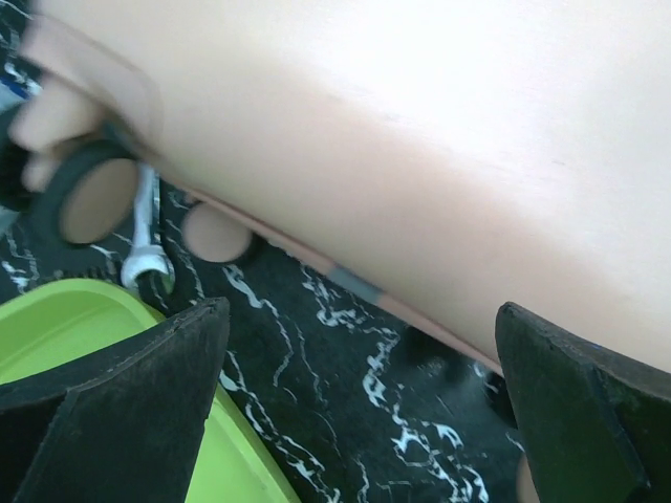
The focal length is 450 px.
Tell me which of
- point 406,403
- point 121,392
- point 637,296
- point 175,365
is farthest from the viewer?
point 406,403

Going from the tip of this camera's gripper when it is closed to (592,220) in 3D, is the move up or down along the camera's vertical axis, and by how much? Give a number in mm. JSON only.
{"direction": "up", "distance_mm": 30}

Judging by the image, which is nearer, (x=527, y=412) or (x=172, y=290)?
(x=527, y=412)

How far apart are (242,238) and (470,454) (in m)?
0.265

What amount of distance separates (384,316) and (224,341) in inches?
9.79

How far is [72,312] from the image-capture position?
1.204 ft

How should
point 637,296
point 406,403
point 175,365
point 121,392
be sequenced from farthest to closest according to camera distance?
point 406,403
point 637,296
point 175,365
point 121,392

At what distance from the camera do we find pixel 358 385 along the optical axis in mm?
383

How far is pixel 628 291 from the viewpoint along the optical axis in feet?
0.491

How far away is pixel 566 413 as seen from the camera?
0.306 feet

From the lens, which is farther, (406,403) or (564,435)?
(406,403)

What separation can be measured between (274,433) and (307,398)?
0.041m

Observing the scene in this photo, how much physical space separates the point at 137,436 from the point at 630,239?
159mm

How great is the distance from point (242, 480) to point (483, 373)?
22.0cm

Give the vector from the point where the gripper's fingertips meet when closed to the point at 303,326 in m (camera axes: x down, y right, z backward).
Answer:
(0.044, -0.035, -0.237)

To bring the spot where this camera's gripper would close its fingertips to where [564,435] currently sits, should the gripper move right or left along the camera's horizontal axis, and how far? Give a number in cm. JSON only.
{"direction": "right", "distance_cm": 4.2}

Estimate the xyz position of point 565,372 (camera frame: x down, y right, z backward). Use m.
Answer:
(0.026, 0.050, -0.094)

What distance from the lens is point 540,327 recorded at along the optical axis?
0.111 m

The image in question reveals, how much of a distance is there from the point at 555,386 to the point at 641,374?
0.83 inches

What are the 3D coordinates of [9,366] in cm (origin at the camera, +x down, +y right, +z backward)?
(9.4, -26.6, -38.6)

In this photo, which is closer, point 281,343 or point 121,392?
point 121,392

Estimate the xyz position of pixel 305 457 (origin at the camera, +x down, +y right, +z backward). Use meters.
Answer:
(0.174, -0.025, -0.383)

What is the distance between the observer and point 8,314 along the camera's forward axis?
0.318 meters

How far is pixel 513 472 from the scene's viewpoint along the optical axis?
0.374 m

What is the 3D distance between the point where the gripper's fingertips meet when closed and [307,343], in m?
0.246

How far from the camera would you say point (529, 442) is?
4.50 inches

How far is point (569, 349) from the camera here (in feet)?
0.310
